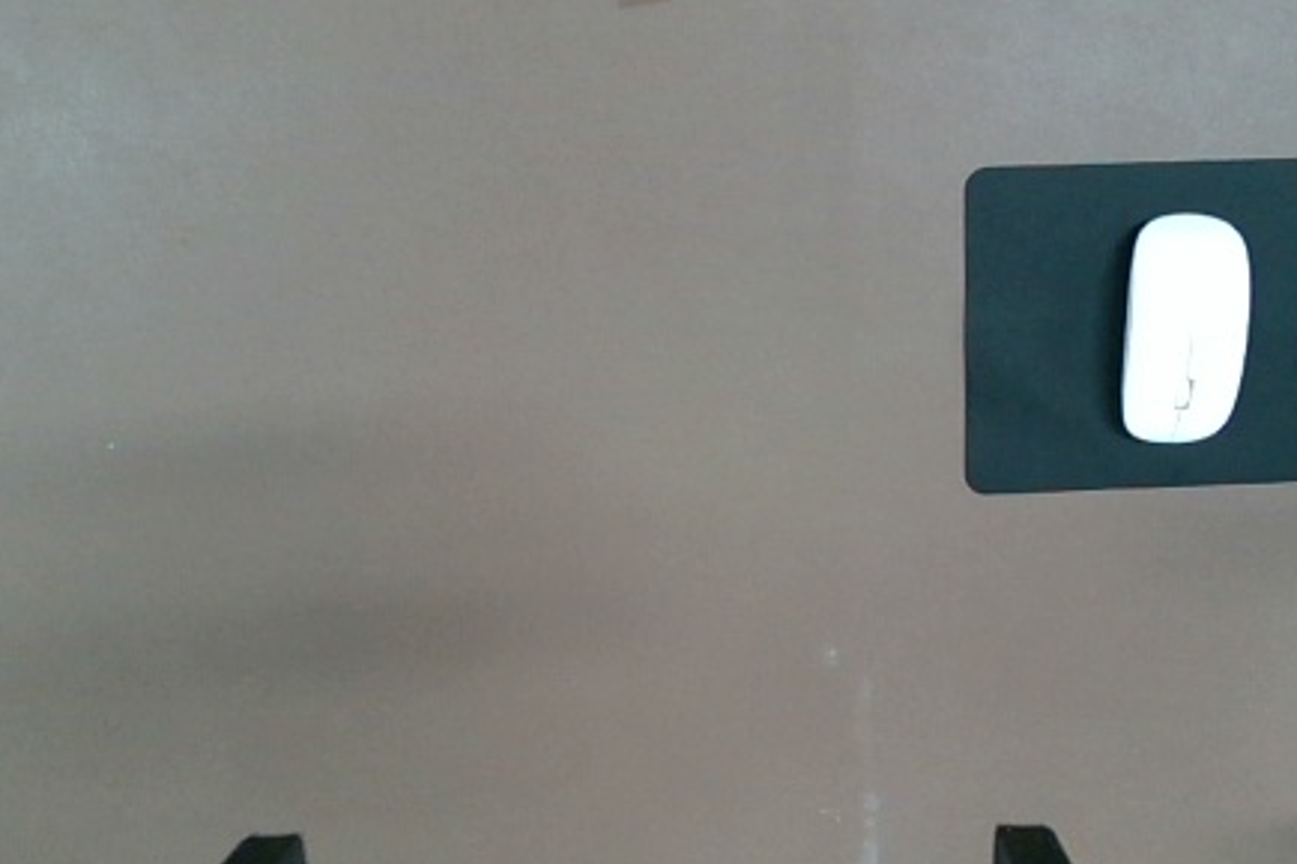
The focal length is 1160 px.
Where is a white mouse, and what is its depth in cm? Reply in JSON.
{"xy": [1187, 297], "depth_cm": 55.8}
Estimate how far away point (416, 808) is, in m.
0.61
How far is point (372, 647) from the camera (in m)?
0.59
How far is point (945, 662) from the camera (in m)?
0.60
